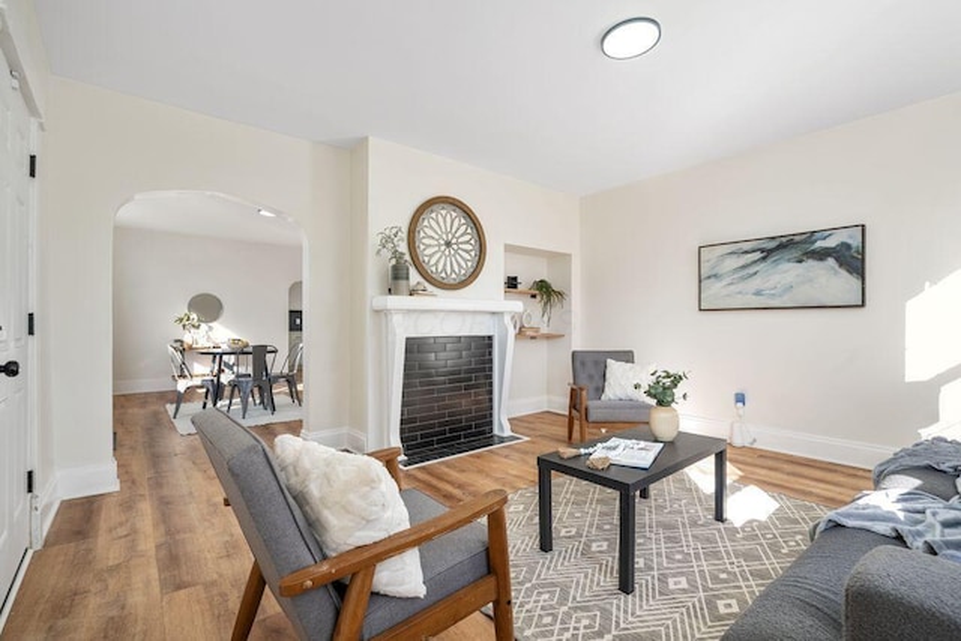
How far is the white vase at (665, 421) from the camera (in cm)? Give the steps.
Edges: (664, 406), (664, 442)
True size ≈ 20.5 cm
Size in pixels = 442 - 406 = 36 px
Focal length ≈ 450 px
Distance = focal length · true size / size in pixels = 450 · 20.5 / 36 = 256.2 cm
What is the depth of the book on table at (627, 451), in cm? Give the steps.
Edges: (593, 448), (658, 456)
True size ≈ 32.8 cm
Size in pixels = √((658 - 593)² + (456 - 448)²) = 65 px
Distance = focal length · true size / size in pixels = 450 · 32.8 / 65 = 227.1 cm
